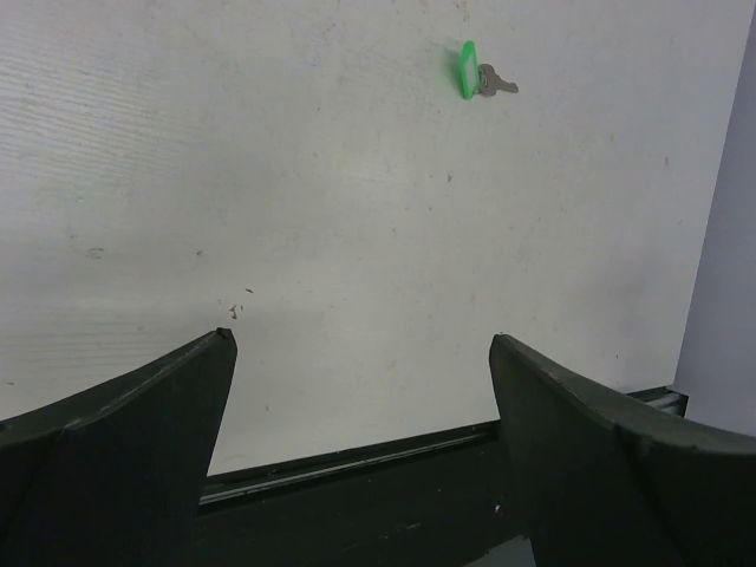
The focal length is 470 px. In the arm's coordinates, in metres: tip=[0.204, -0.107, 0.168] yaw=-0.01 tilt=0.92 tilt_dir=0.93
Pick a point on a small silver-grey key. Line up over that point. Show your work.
Small silver-grey key: pixel (491, 83)
Spot straight below the gripper: (207, 276)
Offset right in the image ≈ 0.239 m
Offset up in the image ≈ 0.140 m
Image right, in the arm's axes = (cos(yaw), sin(yaw)) = (cos(-0.01), sin(-0.01)) = (1.000, -0.010)
Image up, in the arm's axes = (-sin(yaw), cos(yaw)) = (0.010, 1.000)
Move = offset right · image right + offset up · image up = 0.239 · (1.000, -0.010) + 0.140 · (0.010, 1.000) = (0.240, 0.138) m
New position = tip + move = (0.204, -0.107) + (0.240, 0.138) = (0.444, 0.031) m
Distance to move = √(0.240² + 0.138²) = 0.277 m
Lined up to begin with (within 0.02 m)? 0.277 ≥ 0.02, so no
